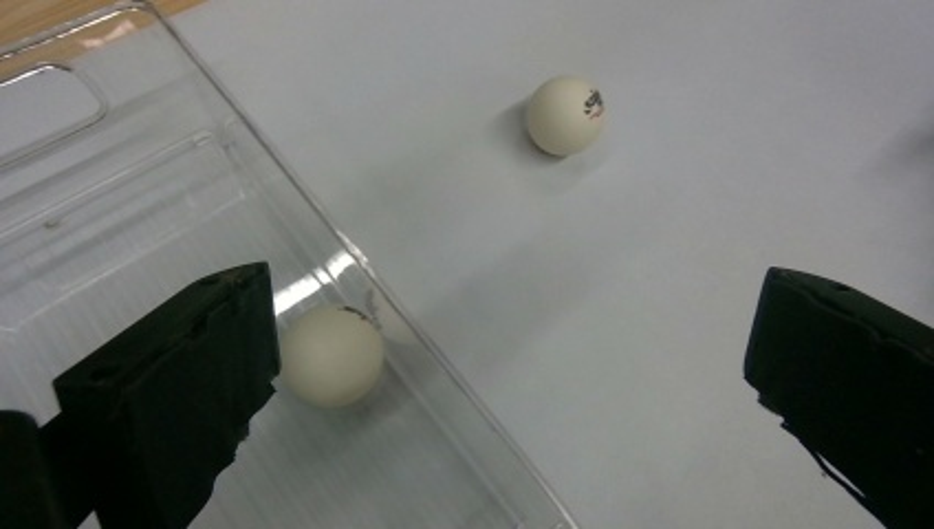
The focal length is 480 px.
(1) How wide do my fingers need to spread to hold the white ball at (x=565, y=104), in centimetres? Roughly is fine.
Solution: 4 cm
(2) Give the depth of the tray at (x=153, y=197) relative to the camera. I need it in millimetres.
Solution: 224 mm
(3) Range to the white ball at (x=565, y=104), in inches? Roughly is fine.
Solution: 9 in
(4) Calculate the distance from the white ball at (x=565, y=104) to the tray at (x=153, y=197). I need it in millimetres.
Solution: 201 mm
